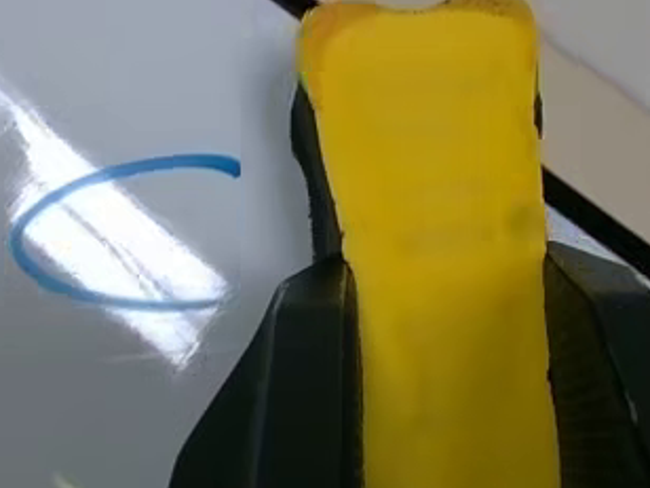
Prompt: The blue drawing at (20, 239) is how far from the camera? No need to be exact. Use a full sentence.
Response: The blue drawing at (20, 239) is at a depth of 12 cm.

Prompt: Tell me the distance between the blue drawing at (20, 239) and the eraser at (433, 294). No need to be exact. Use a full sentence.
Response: The blue drawing at (20, 239) and the eraser at (433, 294) are 6 cm apart.

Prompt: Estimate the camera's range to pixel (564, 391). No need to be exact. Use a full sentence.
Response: The distance from the camera to pixel (564, 391) is 9 cm.

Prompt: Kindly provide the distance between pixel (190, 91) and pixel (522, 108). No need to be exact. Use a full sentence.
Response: Taking depth into account, pixel (190, 91) and pixel (522, 108) are 5 cm apart.

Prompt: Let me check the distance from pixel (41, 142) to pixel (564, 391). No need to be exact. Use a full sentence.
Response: The distance of pixel (41, 142) from pixel (564, 391) is about 8 cm.

